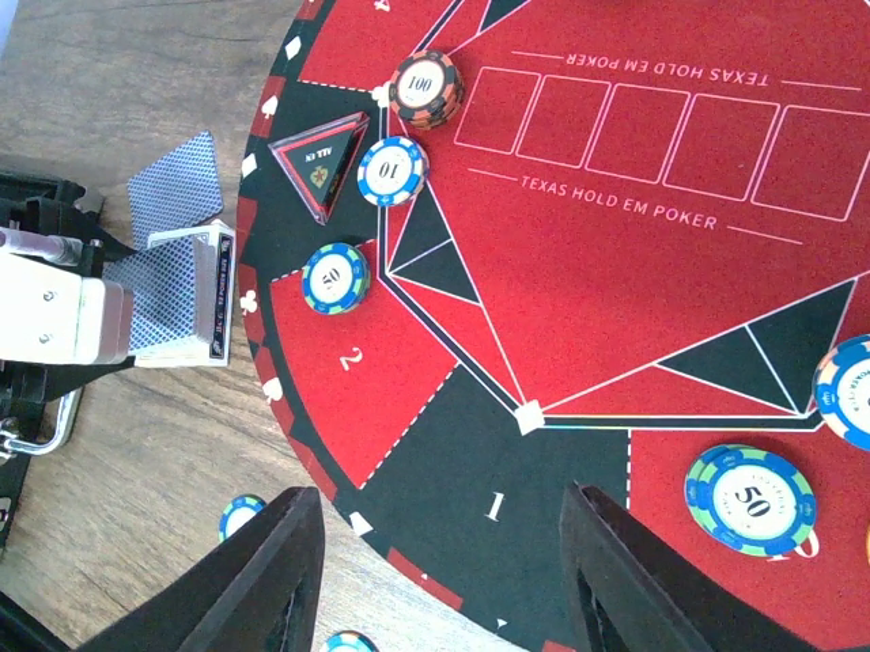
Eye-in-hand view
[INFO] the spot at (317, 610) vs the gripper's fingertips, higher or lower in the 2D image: lower
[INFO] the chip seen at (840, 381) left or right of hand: right
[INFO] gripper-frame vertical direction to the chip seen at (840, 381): down
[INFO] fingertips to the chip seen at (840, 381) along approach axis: 9.3 cm
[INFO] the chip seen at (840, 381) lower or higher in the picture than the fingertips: higher
